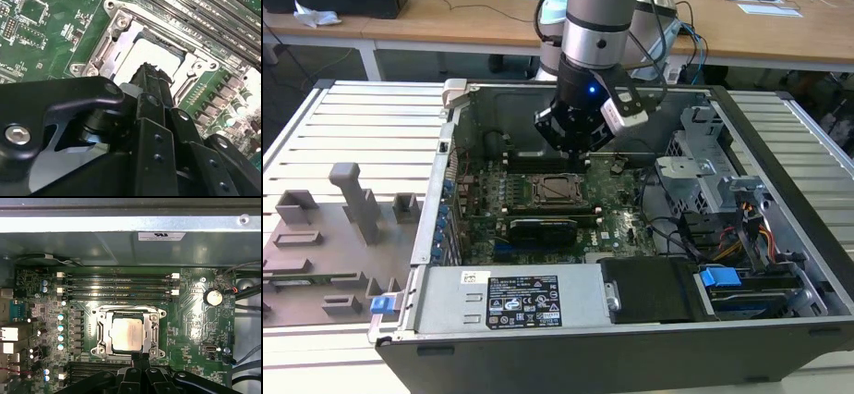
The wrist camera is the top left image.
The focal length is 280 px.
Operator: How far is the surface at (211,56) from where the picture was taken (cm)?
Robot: Approximately 21.9 centimeters
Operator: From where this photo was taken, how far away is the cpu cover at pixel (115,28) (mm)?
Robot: Approximately 199 millimeters
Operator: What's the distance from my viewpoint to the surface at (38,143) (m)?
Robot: Approximately 0.071 meters
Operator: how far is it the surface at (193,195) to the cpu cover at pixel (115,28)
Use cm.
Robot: Approximately 14.2 centimeters
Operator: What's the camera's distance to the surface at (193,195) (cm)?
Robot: Approximately 8.4 centimeters
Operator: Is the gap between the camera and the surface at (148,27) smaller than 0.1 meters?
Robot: Nope
